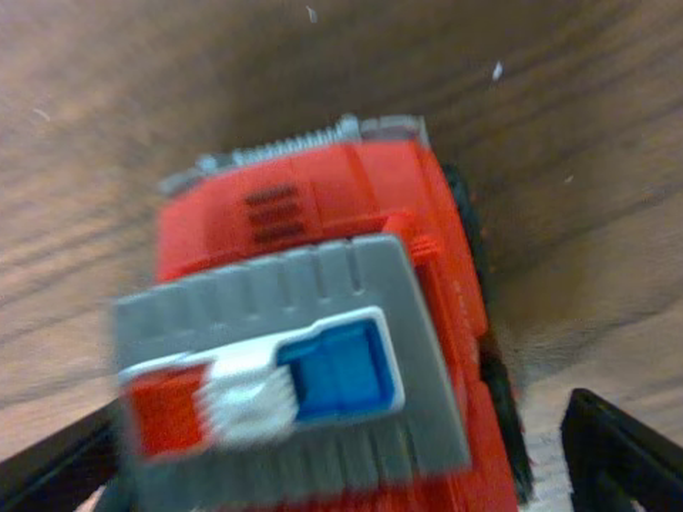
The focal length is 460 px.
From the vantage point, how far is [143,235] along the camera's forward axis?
0.122 m

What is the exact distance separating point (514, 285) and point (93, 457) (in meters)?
0.093

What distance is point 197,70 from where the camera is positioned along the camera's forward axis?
11.5cm

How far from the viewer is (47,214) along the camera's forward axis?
0.125 metres

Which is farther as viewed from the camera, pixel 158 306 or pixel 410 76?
pixel 410 76

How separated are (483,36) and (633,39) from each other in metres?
0.035

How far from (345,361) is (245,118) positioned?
0.077 meters

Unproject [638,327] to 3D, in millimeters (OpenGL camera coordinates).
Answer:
(74, -18, -110)

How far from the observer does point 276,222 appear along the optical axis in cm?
7.4

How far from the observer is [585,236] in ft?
0.358

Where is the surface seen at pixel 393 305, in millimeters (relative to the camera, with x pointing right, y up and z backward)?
(7, -6, -60)

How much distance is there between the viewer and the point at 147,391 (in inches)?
2.49

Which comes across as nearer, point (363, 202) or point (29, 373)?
point (363, 202)

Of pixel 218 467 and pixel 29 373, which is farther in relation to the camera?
pixel 29 373

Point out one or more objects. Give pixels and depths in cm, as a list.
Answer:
- truck [327, 286]: 6.1 cm

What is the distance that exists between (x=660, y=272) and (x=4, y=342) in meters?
0.173

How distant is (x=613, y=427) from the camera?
74mm

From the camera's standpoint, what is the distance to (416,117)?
110 mm
